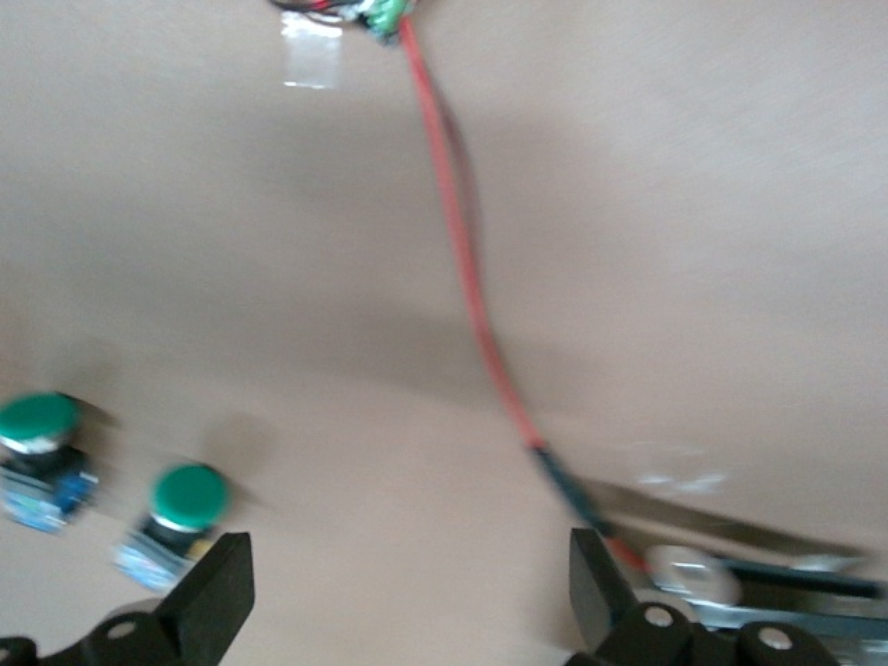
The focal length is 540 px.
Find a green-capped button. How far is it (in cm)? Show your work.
Position in the image: (192, 491)
Edges: (190, 465), (190, 529)
Size in the image = 529 − 465 = 64 px
Real size ≈ 3.6 cm
Depth = focal length × real size / size in the image = 540 × 3.6 / 64 = 30.4 cm
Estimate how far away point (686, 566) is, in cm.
20.8
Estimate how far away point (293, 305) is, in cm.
26.4
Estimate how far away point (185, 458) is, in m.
0.315
